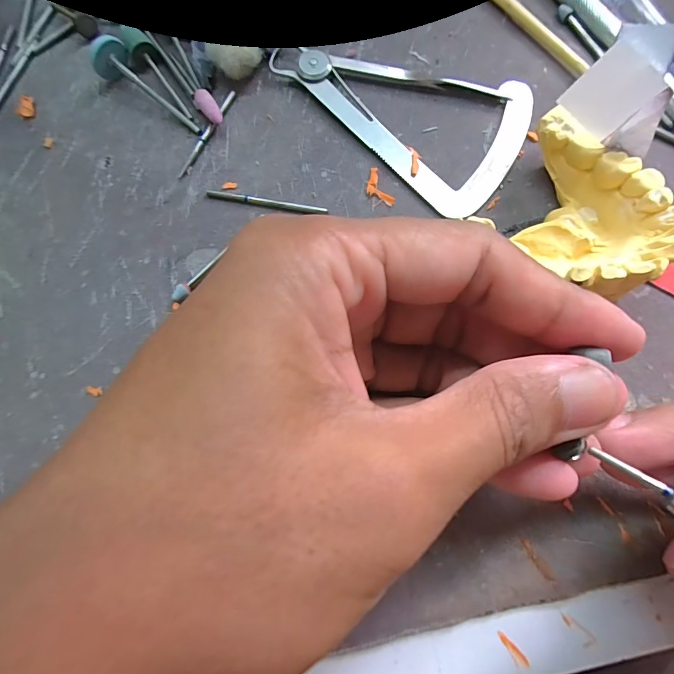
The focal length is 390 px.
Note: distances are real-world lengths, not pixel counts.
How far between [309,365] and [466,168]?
4.42 inches

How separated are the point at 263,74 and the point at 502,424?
15.6 cm

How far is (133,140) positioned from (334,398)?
0.457ft

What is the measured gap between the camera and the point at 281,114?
149mm

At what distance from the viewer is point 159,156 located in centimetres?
14.5

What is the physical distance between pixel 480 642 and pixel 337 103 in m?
0.184

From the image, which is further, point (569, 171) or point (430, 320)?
point (569, 171)

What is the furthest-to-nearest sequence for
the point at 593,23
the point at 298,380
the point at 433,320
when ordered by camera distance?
the point at 593,23, the point at 433,320, the point at 298,380

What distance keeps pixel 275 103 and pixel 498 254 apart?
0.115m

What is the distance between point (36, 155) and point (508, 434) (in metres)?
0.184

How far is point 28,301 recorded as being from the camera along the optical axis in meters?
0.134

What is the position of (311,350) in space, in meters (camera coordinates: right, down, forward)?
(-0.004, 0.002, 0.069)

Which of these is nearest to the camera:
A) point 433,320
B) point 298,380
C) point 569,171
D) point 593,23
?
point 298,380

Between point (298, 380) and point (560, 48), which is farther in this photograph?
point (560, 48)

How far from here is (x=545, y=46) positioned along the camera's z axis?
15.1cm

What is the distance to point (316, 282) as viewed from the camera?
7.1 cm

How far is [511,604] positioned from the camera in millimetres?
111

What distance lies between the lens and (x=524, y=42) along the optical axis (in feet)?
0.503

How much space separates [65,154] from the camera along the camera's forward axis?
146 mm

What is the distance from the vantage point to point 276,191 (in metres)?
0.141

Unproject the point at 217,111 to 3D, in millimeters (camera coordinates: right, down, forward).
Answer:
(-43, -82, 141)

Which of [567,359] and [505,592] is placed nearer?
[567,359]

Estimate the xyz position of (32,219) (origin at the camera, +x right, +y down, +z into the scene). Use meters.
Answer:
(-0.110, -0.043, 0.141)
